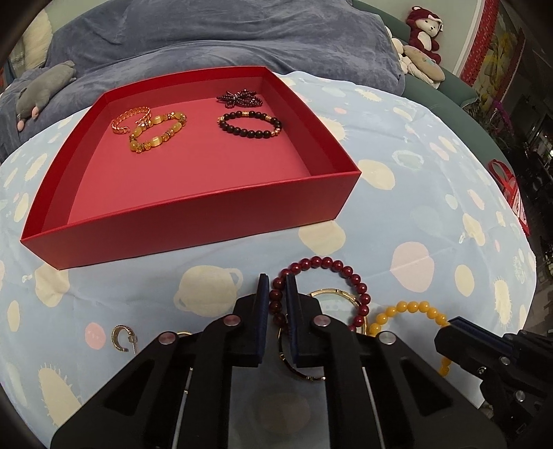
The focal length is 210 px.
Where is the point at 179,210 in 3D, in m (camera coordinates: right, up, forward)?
(-0.049, 0.007, 0.099)

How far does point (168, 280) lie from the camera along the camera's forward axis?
11.9 cm

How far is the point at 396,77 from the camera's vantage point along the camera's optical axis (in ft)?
2.723

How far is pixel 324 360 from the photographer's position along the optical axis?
65 millimetres

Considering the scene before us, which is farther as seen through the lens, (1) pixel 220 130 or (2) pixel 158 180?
(1) pixel 220 130

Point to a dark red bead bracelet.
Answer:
(332, 268)

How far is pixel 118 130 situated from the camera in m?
0.192

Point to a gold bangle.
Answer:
[339, 292]

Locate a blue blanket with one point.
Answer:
(242, 38)

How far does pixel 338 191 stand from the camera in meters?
0.128

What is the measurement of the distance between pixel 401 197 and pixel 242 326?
193 millimetres

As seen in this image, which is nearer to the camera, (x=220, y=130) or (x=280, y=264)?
(x=280, y=264)

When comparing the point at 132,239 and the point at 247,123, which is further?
the point at 247,123

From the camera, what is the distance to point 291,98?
7.45 inches

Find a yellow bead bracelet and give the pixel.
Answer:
(413, 309)

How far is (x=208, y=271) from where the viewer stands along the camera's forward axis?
0.126m

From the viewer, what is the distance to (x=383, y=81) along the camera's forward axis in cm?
80.4

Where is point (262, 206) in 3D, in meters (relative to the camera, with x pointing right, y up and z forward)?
(-0.008, 0.010, 0.119)

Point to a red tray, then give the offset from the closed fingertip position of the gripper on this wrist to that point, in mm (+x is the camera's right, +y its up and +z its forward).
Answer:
[214,207], offset (-32, 43, -24)

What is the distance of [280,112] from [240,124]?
49 mm

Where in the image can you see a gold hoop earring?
(121, 338)

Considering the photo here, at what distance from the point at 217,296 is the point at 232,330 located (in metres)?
0.050
